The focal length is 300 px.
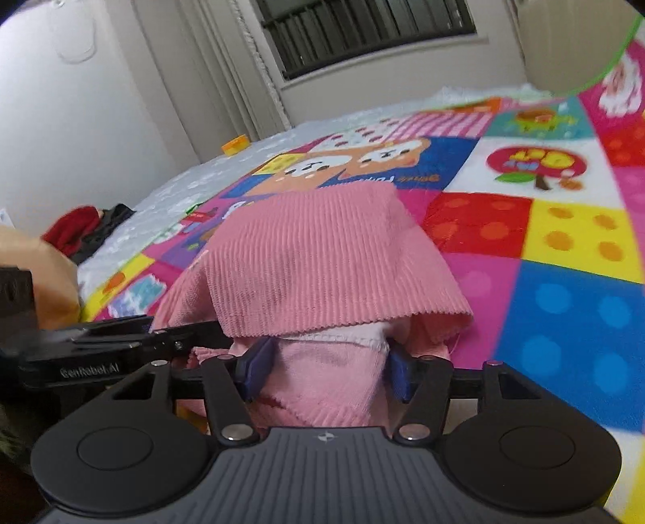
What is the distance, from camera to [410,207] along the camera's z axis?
0.27 meters

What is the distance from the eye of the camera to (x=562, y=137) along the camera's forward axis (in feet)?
0.97

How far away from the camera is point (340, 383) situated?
112 millimetres

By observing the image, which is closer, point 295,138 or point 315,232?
point 315,232

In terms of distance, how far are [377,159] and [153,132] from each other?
179.5 cm

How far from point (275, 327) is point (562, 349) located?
0.14 m

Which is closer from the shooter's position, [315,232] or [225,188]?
[315,232]

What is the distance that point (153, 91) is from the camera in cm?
149.3

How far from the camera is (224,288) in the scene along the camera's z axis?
143mm

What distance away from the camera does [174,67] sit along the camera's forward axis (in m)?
1.60

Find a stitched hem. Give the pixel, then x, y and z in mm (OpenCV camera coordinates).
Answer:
(334,336), at (3, 26, 124)

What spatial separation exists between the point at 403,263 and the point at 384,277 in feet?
0.06

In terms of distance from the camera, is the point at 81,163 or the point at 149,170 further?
the point at 149,170

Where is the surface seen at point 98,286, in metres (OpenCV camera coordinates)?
(-0.469, 0.026, 0.485)

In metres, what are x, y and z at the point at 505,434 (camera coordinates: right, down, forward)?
(0.038, 0.034, 0.048)

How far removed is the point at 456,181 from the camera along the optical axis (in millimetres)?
287

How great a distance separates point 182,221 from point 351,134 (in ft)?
1.40

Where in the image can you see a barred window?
(363, 32)

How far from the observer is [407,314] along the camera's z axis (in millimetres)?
122
